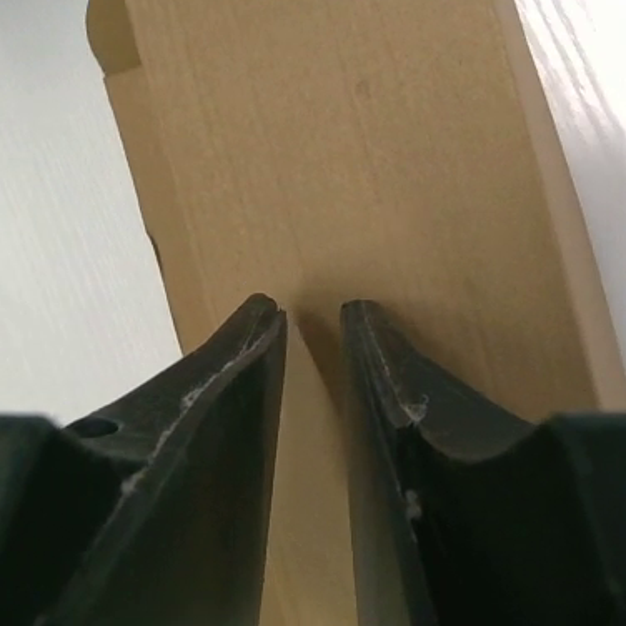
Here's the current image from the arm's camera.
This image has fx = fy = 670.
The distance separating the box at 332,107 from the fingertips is 0.046 m.
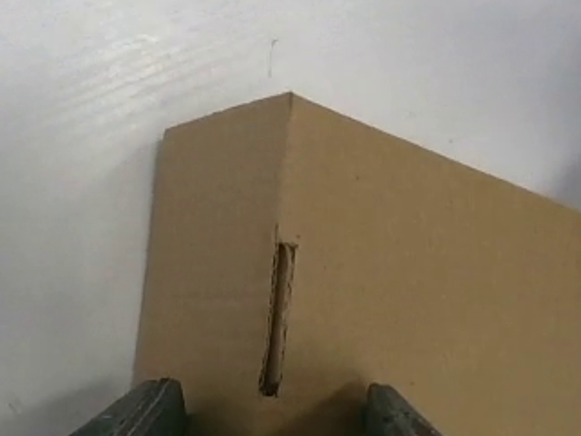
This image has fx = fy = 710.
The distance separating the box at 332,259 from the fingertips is 0.030 m.
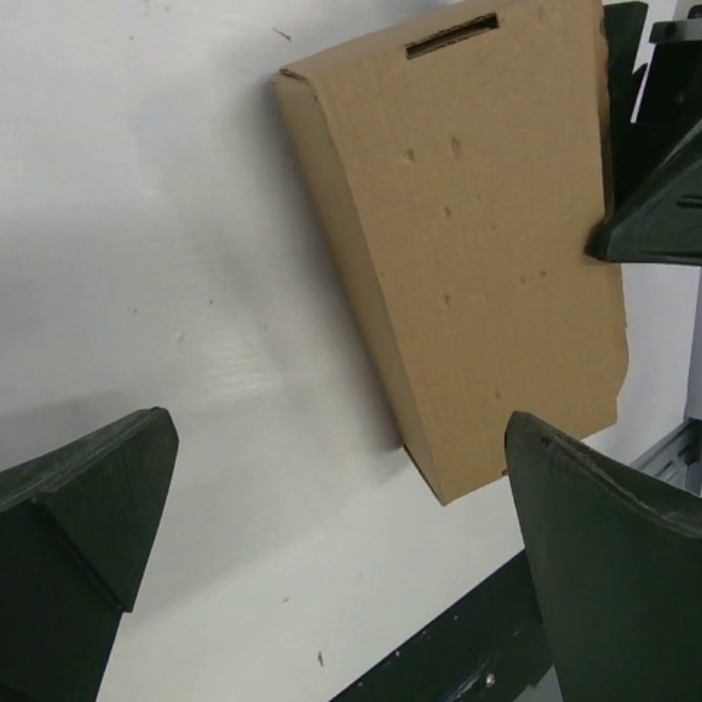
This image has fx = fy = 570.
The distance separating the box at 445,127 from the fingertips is 0.096 m.
